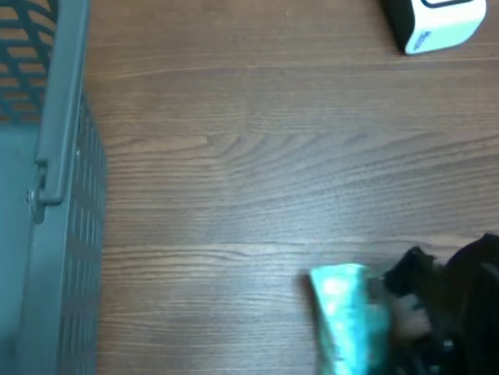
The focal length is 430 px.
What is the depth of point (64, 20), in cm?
21.3
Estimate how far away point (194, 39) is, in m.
0.54
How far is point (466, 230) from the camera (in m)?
0.46
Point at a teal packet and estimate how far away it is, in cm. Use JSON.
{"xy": [354, 315], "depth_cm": 40.7}
